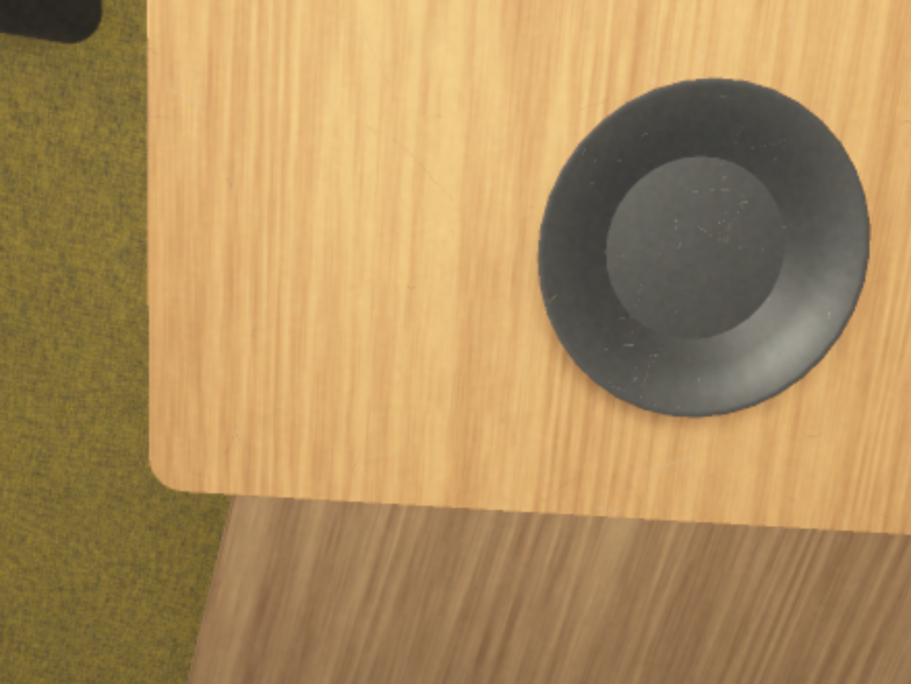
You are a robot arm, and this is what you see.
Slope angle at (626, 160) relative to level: 30 degrees
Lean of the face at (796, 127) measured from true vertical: 59 degrees
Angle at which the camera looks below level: 77 degrees
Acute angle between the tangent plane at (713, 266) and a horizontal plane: 0 degrees
